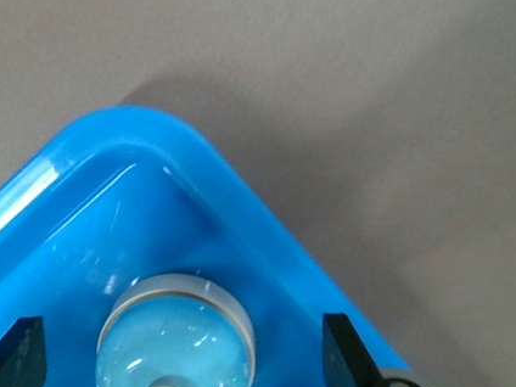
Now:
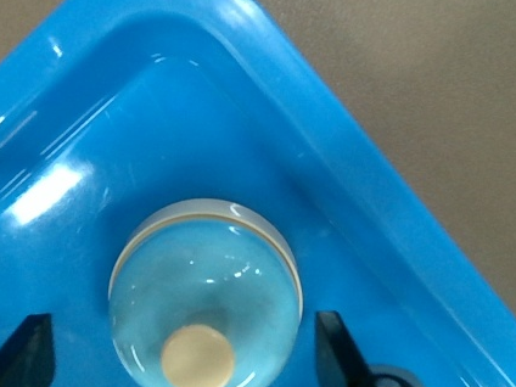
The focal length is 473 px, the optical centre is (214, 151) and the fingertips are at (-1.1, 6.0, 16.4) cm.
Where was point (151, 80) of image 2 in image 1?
[128, 181]
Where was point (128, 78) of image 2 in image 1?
[110, 178]
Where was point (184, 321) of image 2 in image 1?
[153, 383]
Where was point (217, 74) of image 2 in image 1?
[180, 177]
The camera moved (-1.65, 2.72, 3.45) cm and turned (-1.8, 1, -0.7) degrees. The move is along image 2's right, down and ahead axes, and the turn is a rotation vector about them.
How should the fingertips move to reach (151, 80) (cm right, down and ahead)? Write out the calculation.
Match in image 1: (128, 181)
Lens distortion: small
Corrected for the turn = (128, 181) rotated by (1.8, -1, 0.7) degrees = (119, 165)
Disparity in y = 165 - 80 = 85 px
Pixels from centre = 165 - 151 = 14 px
Depth = (focal length * move down - pixels from centre * move ahead) / disparity = (473 * 2.72 - 14 * 3.45) / 85 = (1286.56 - 48.3) / 85 = 1238.26 / 85 = 14.6 cm
Right of the camera = (x - centre x) * depth / focal length = (151 - 214) * 14.6 / 473 = -1.9 cm
Down from the camera = (y - centre y) * depth / focal length = (80 - 151) * 14.6 / 473 = -2.2 cm
From the fingertips = (right, down, depth) - fingertips = (-1.9, -2.2, 14.6) - (-1.1, 6.0, 16.4) = (-0.8, -8.2, -1.8) cm
Between the fingers? no
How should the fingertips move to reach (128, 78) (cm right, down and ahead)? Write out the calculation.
Match in image 1: (110, 178)
Lens distortion: small
Corrected for the turn = (110, 178) rotated by (1.8, -1, 0.7) degrees = (101, 162)
Disparity in y = 162 - 78 = 84 px
Pixels from centre = 162 - 151 = 11 px
Depth = (focal length * move down - pixels from centre * move ahead) / disparity = (473 * 2.72 - 11 * 3.45) / 84 = (1286.56 - 37.95) / 84 = 1248.61 / 84 = 14.9 cm
Right of the camera = (x - centre x) * depth / focal length = (128 - 214) * 14.9 / 473 = -2.7 cm
Down from the camera = (y - centre y) * depth / focal length = (78 - 151) * 14.9 / 473 = -2.3 cm
From the fingertips = (right, down, depth) - fingertips = (-2.7, -2.3, 14.9) - (-1.1, 6.0, 16.4) = (-1.6, -8.3, -1.5) cm
Between the fingers? no
